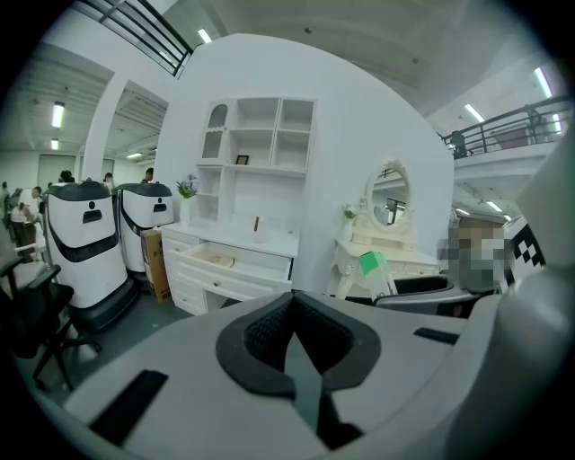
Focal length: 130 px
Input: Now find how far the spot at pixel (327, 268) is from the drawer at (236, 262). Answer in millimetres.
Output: Approximately 947 millimetres.
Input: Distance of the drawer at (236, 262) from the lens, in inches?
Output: It's roughly 30.7 inches from the lens.
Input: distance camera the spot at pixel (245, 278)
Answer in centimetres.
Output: Estimated at 50.8 centimetres.
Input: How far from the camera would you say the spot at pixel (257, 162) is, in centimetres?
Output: 125.0 centimetres from the camera.
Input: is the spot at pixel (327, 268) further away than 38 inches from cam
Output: Yes.
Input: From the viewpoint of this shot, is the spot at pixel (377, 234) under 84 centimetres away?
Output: No.
